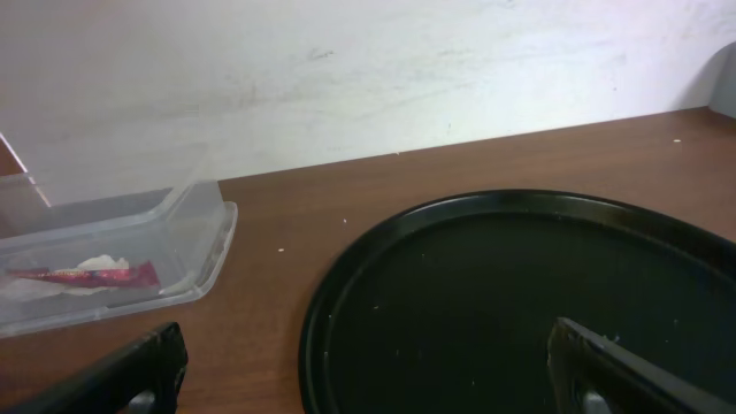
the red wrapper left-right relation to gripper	left
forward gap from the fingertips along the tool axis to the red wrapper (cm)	23.1
